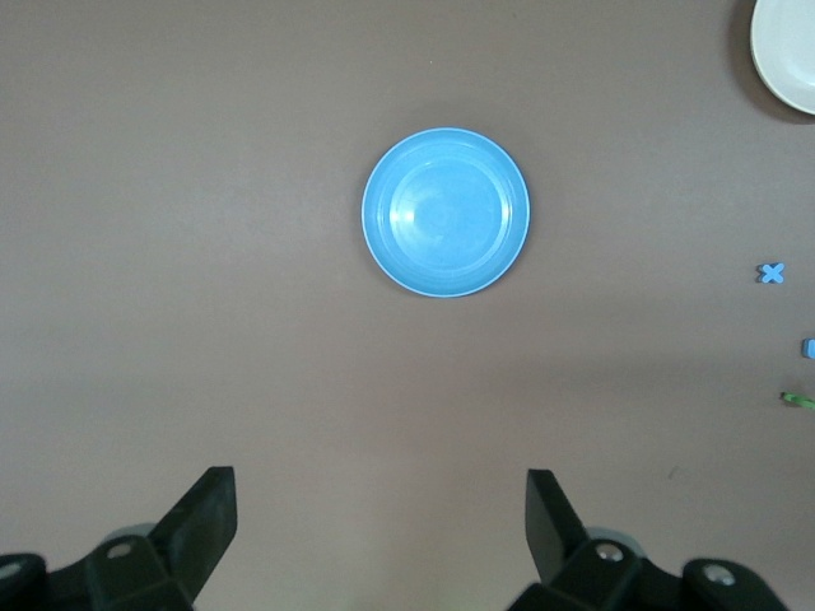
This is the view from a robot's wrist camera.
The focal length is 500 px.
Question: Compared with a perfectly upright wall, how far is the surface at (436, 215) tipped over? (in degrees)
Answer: 88

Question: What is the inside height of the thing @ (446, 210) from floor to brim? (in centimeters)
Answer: 1.8

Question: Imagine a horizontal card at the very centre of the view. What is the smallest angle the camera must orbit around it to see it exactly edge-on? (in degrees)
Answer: 83

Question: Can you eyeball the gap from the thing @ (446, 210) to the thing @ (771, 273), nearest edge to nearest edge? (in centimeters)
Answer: 29.1

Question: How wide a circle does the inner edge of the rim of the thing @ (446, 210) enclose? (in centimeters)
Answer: 18.7

